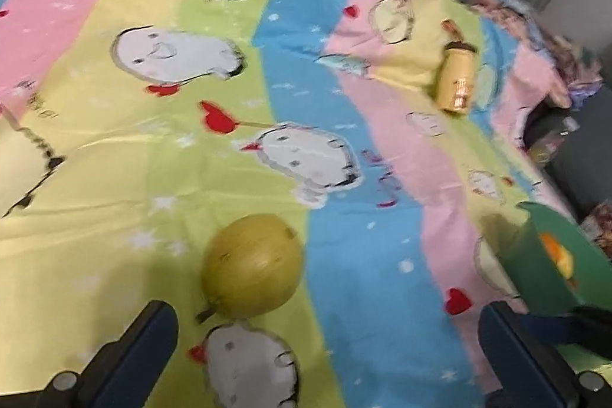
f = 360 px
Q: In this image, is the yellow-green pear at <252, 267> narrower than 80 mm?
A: yes
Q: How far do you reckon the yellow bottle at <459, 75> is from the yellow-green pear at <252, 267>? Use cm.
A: They're about 58.5 cm apart.
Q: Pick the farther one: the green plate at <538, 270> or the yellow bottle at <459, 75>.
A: That's the yellow bottle.
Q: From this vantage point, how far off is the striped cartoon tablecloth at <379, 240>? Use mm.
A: I'd estimate 300 mm.
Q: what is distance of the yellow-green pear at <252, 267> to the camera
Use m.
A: The yellow-green pear at <252, 267> sits about 0.186 m away.
